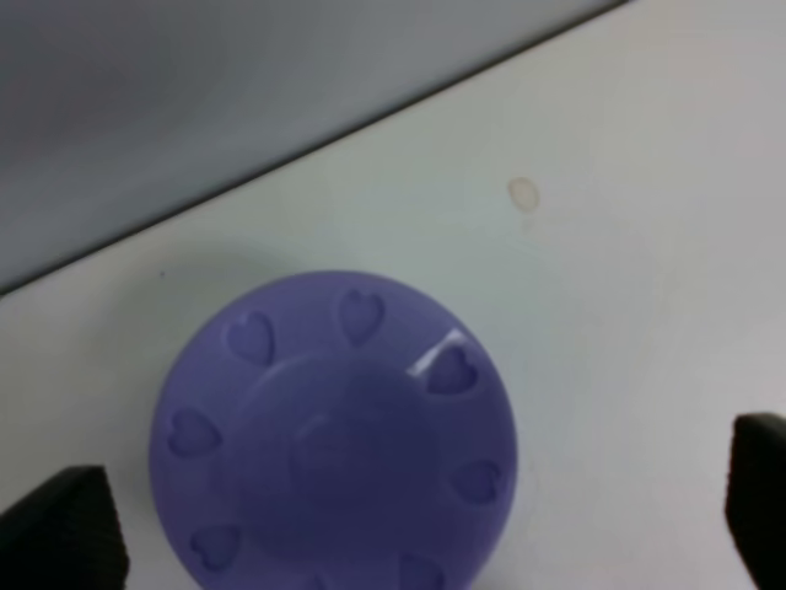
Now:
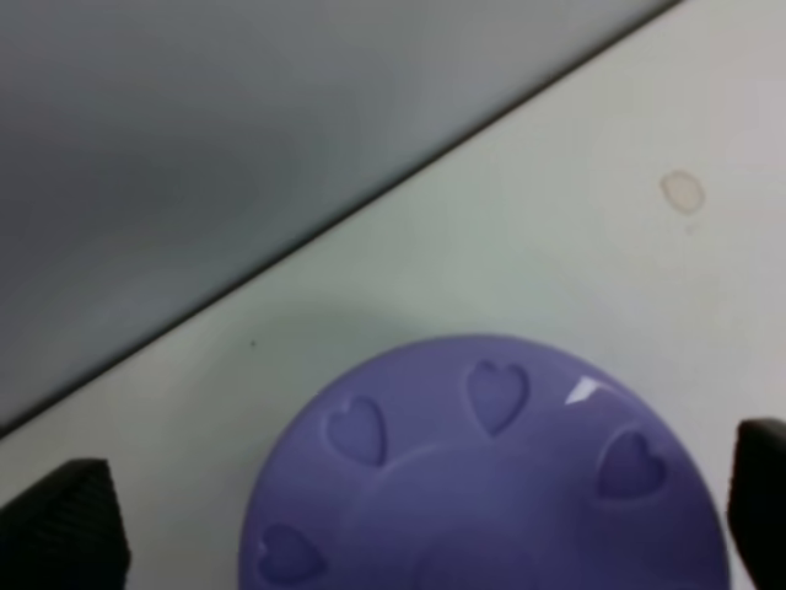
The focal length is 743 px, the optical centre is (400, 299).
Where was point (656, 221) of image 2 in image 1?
[501, 215]
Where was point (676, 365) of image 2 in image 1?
[502, 329]
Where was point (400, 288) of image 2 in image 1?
[293, 242]
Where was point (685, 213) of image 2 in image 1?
[524, 211]
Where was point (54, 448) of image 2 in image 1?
out of view
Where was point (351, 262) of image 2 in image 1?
[254, 216]
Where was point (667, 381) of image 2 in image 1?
[494, 340]
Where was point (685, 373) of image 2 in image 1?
[508, 335]
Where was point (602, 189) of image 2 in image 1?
[464, 184]
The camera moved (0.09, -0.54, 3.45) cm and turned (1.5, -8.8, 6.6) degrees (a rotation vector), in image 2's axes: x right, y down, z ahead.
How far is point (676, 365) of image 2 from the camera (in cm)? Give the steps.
In image 1: (502, 329)
Lens distortion: small
With the camera's turn undone = (502, 329) rotated by (-1.5, 8.8, -6.6) degrees = (626, 331)
Parallax in x = 626 - 676 = -50 px
Pixels from centre = 626 - 400 = 226 px
Depth = (focal length · move right - pixels from centre · move ahead) / parallax = (743 · 0.09 - 226 · 3.45) / (-50) = (66.87 - 779.7) / (-50) = -712.83 / (-50) = 14.3 cm
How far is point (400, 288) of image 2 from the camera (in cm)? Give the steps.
In image 1: (293, 242)
Lens distortion: small
With the camera's turn undone = (293, 242) rotated by (-1.5, 8.8, -6.6) degrees = (403, 268)
Parallax in y = 268 - 288 = -20 px
Pixels from centre = 268 - 299 = -31 px
Depth = (focal length · move down - pixels from centre · move ahead) / parallax = (743 · (-0.54) - (-31) · 3.45) / (-20) = (-401.22 - (-106.95)) / (-20) = -294.27 / (-20) = 14.7 cm
